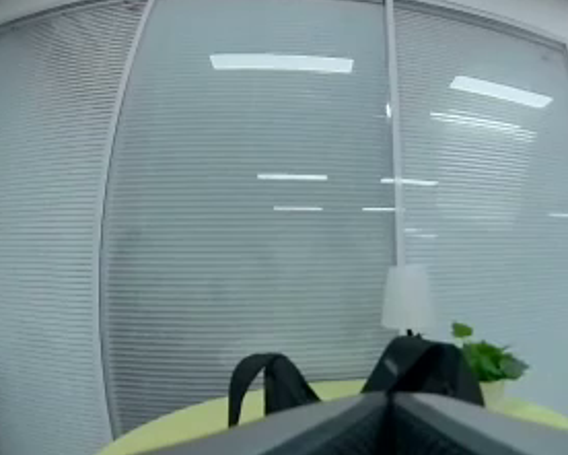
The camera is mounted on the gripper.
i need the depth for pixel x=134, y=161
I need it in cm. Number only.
119
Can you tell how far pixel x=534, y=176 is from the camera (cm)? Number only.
108
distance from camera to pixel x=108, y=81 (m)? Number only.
1.26
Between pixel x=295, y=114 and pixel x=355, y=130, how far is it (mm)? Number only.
239
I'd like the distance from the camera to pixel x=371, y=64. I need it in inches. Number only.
47
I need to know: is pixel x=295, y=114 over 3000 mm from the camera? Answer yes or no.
no
